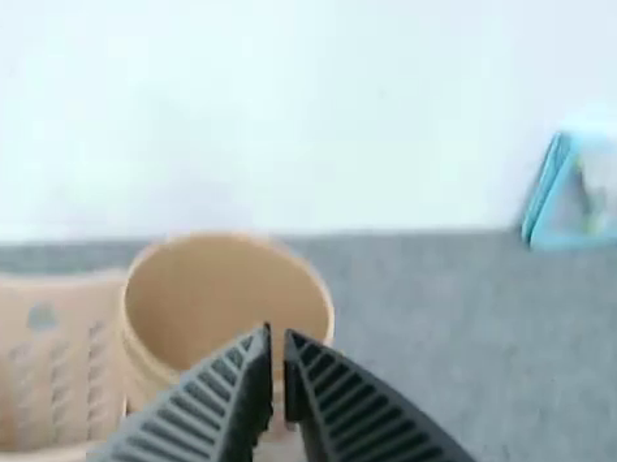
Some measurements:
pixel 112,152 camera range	50.6 cm.
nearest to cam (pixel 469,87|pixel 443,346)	Pixel 443,346.
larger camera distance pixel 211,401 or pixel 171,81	Pixel 171,81.
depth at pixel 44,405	30.4 cm.
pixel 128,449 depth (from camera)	8.9 cm.
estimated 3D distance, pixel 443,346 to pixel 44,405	28.0 cm.
